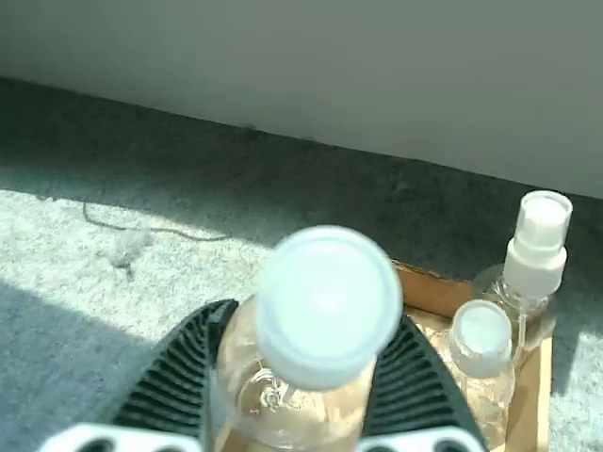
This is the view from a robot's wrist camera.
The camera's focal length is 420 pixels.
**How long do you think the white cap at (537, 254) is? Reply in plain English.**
Somewhere around 4.7 cm.

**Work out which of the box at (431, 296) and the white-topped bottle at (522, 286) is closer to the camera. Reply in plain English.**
The white-topped bottle.

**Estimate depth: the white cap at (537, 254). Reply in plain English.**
About 17.0 cm.

